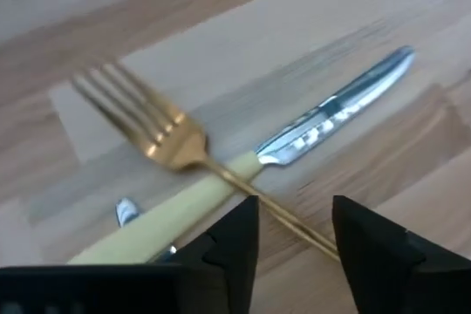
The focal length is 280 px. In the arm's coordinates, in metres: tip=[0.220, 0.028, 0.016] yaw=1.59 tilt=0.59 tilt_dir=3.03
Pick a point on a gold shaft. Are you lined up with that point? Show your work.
Gold shaft: pixel (307, 234)
Where the gripper would land: (286, 212)
Offset right in the image ≈ 0.010 m
Offset up in the image ≈ -0.010 m
Image right, in the arm's axes = (cos(yaw), sin(yaw)) = (cos(1.59), sin(1.59)) = (-0.019, 1.000)
Image up, in the arm's axes = (-sin(yaw), cos(yaw)) = (-1.000, -0.019)
Move = offset right × image right + offset up × image up = 0.010 × (-0.019, 1.000) + (-0.010) × (-1.000, -0.019) = (0.010, 0.010) m
Target = tip + move = (0.220, 0.028) + (0.010, 0.010) = (0.230, 0.038) m
Distance to move = √(0.010² + 0.010²) = 0.014 m
Lined up (within 0.02 m)? 0.014 < 0.02, so yes
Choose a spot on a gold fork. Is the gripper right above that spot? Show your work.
Gold fork: pixel (156, 126)
Where the gripper would land: (286, 212)
Offset right in the image ≈ -0.065 m
Offset up in the image ≈ 0.042 m
Image right, in the arm's axes = (cos(yaw), sin(yaw)) = (cos(1.59), sin(1.59)) = (-0.019, 1.000)
Image up, in the arm's axes = (-sin(yaw), cos(yaw)) = (-1.000, -0.019)
Move = offset right × image right + offset up × image up = -0.065 × (-0.019, 1.000) + 0.042 × (-1.000, -0.019) = (-0.041, -0.066) m
Target = tip + move = (0.220, 0.028) + (-0.041, -0.066) = (0.179, -0.038) m
Distance to move = √((-0.041)² + (-0.066)²) = 0.078 m
Lined up (within 0.02 m)? 0.078 ≥ 0.02, so no
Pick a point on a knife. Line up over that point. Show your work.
Knife: pixel (131, 247)
Where the gripper would land: (286, 212)
Offset right in the image ≈ -0.069 m
Offset up in the image ≈ -0.016 m
Image right, in the arm's axes = (cos(yaw), sin(yaw)) = (cos(1.59), sin(1.59)) = (-0.019, 1.000)
Image up, in the arm's axes = (-sin(yaw), cos(yaw)) = (-1.000, -0.019)
Move = offset right × image right + offset up × image up = -0.069 × (-0.019, 1.000) + (-0.016) × (-1.000, -0.019) = (0.017, -0.069) m
Target = tip + move = (0.220, 0.028) + (0.017, -0.069) = (0.237, -0.041) m
Distance to move = √(0.017² + (-0.069)²) = 0.071 m
Lined up before moving (within 0.02 m)? 0.071 ≥ 0.02, so no
